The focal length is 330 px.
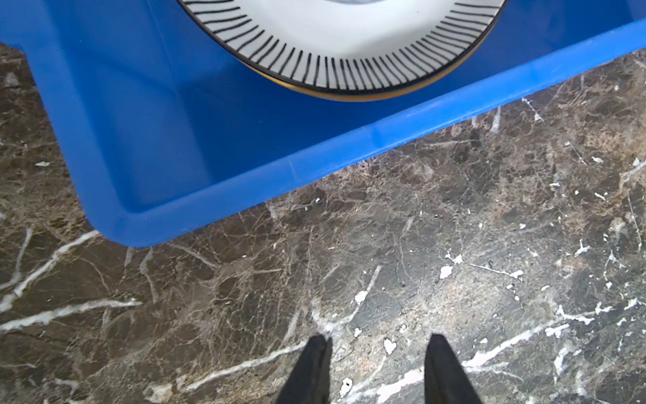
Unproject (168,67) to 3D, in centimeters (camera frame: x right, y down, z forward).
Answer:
(-9.4, -8.0, 21.7)

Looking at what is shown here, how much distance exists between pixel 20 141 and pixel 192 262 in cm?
12.1

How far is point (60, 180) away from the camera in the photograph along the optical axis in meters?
0.231

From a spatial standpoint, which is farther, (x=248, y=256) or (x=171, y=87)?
(x=248, y=256)

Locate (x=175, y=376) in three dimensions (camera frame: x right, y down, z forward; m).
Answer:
(-0.091, 0.104, 0.240)

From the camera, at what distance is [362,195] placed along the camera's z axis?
23.0 centimetres

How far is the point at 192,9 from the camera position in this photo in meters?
0.157

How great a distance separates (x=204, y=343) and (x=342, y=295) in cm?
9.3

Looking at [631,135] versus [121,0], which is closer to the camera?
[121,0]

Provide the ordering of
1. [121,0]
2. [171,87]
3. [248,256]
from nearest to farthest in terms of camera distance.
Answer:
[121,0], [171,87], [248,256]

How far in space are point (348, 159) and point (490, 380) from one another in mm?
213

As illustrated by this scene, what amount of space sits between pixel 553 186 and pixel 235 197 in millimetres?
230

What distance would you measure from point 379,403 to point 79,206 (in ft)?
0.758

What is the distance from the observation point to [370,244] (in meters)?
0.232

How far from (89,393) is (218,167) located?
0.501 ft

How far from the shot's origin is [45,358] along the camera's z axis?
240 millimetres

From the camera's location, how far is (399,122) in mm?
127

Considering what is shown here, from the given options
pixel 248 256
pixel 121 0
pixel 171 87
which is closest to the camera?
pixel 121 0

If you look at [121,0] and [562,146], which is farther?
[562,146]

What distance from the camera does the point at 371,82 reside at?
0.163 meters

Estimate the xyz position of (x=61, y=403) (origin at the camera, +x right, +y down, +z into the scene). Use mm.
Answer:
(-156, 114, 242)

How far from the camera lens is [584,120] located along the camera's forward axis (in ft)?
0.732

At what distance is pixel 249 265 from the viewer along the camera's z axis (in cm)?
23.4
